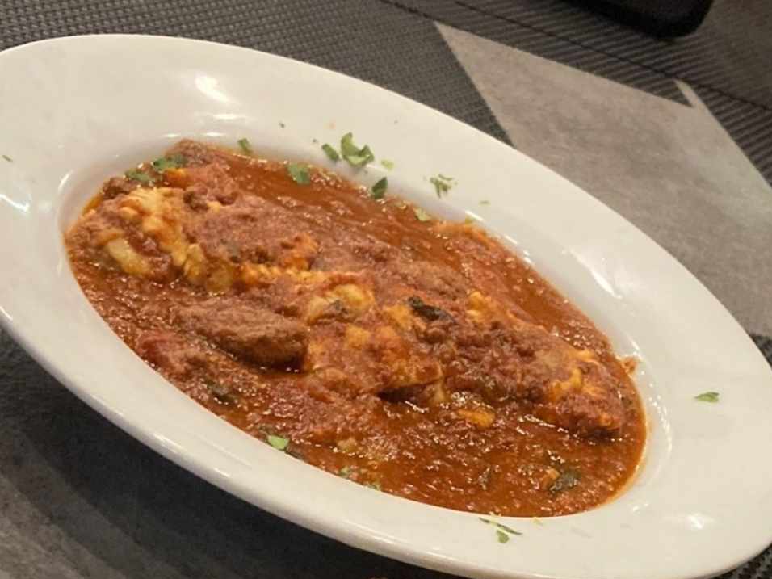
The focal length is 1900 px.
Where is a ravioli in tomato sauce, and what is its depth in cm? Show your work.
Location: (361, 335)
Opposite edges: (88, 211), (638, 459)
Apparent size = √((638 − 88)² + (459 − 211)²) = 603 px
Physical size ≈ 19.2 cm
Depth = focal length × physical size / apparent size = 1900 × 19.2 / 603 = 60.5 cm
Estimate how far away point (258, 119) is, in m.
0.682
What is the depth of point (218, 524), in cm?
53.5
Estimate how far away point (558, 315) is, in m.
0.688
